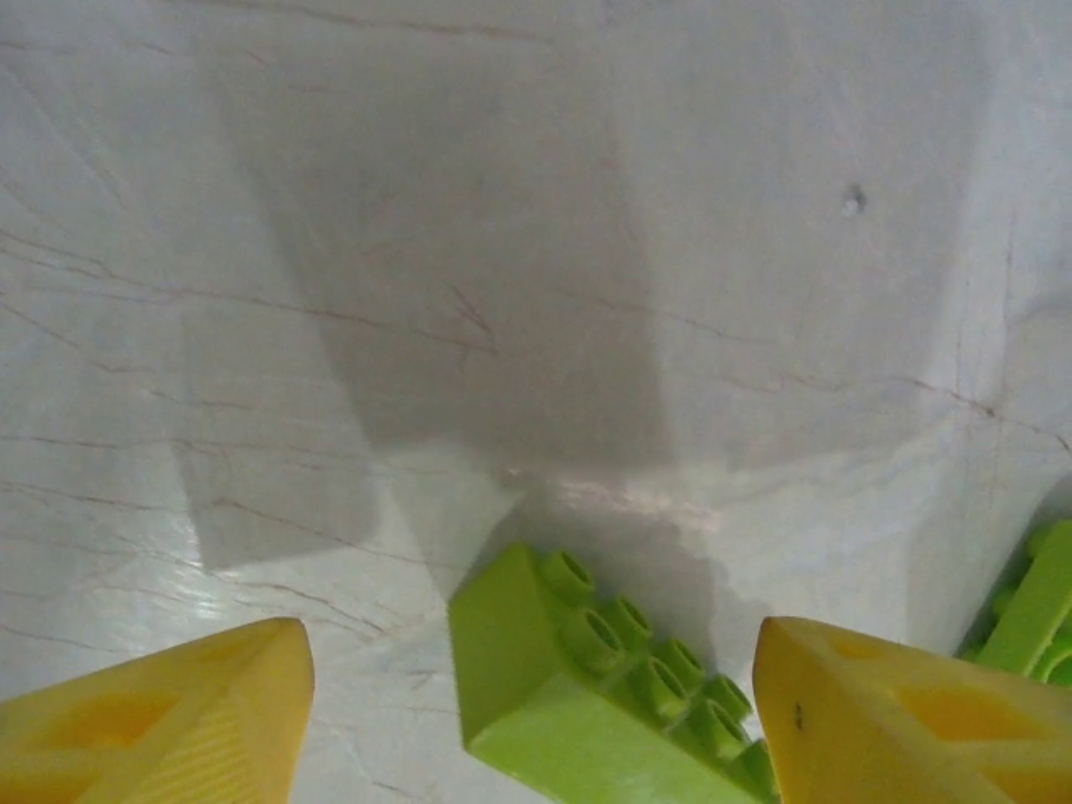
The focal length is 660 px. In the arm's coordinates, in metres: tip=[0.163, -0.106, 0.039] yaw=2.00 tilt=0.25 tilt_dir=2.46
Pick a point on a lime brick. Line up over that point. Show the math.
Lime brick: pixel (587, 689)
Where the gripper would land: (531, 653)
Offset right in the picture ≈ 0.007 m
Offset up in the picture ≈ -0.003 m
Picture right, in the arm's axes = (cos(yaw), sin(yaw)) = (cos(2.00), sin(2.00)) = (-0.416, 0.909)
Picture up, in the arm's axes = (-sin(yaw), cos(yaw)) = (-0.909, -0.416)
Move = offset right × picture right + offset up × picture up = 0.007 × (-0.416, 0.909) + (-0.003) × (-0.909, -0.416) = (0.000, 0.008) m
Goal = tip + move = (0.163, -0.106) + (0.000, 0.008) = (0.163, -0.098) m
Distance to move = √(0.000² + 0.008²) = 0.008 m
Already lined up (within 0.02 m)? 0.008 < 0.02, so yes
